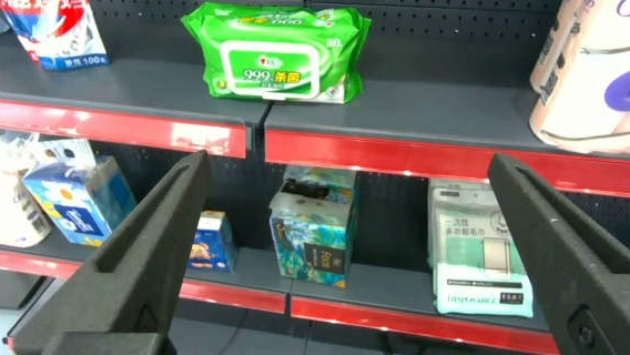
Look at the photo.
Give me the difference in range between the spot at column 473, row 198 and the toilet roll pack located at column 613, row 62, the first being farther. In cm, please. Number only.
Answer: 39
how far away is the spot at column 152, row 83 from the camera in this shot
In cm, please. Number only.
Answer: 51
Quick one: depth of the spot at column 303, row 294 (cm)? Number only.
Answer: 69
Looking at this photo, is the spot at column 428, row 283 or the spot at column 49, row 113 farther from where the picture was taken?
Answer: spot at column 428, row 283
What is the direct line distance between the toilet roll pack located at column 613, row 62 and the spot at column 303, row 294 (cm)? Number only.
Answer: 57
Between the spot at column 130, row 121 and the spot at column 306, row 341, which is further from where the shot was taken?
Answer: spot at column 306, row 341
